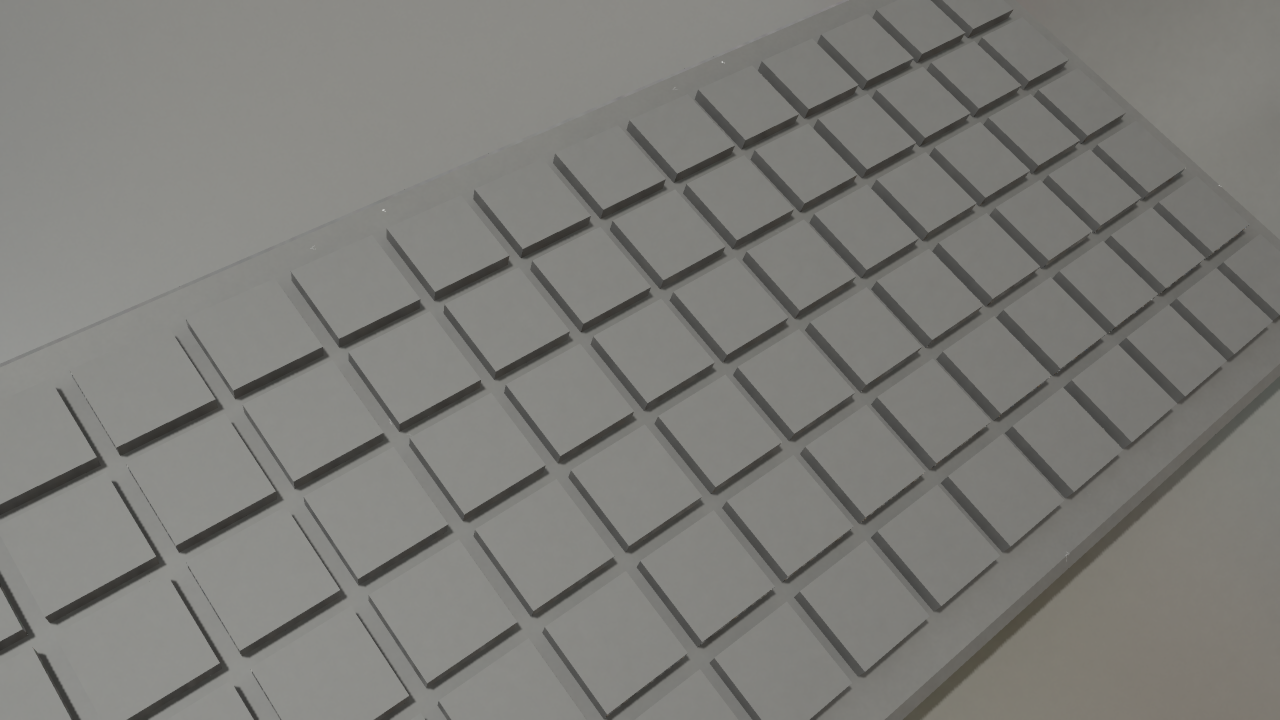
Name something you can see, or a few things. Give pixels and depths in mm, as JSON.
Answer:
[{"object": "keyboard", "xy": [646, 404], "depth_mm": 190}]

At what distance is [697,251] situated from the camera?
20.9 cm

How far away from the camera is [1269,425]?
0.240 m

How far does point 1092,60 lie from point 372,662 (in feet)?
0.803

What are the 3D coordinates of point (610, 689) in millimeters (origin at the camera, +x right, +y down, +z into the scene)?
(-4, 49, 163)

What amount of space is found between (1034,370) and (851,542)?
0.182 ft

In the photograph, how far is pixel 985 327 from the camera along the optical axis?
214 millimetres

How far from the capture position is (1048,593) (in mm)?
206

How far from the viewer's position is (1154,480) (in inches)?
8.20

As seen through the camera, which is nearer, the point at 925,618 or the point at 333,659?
the point at 333,659

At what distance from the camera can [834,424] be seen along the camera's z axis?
19.9cm

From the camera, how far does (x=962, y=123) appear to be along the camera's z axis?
0.248m

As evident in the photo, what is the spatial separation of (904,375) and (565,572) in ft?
0.259

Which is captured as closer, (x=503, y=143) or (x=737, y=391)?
(x=737, y=391)

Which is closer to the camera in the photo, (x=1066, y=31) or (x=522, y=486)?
(x=522, y=486)

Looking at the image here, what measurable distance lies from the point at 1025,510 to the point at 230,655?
135 mm

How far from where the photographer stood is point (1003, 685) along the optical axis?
0.195 m

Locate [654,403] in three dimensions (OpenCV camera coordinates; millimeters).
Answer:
(3, 8, 192)
